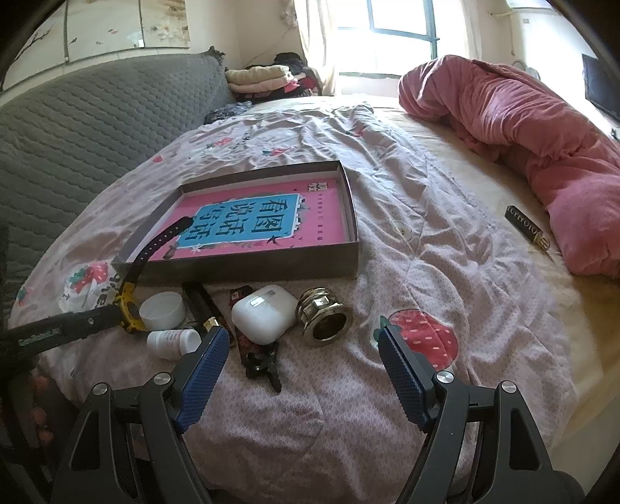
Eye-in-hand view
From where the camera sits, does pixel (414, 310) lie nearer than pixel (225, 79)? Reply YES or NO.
YES

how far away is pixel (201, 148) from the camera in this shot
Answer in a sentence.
The distance between the lens and pixel (201, 148) is 66.1 cm.

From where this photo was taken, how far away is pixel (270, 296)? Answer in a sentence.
The camera sees pixel (270, 296) at a depth of 20.0 cm.

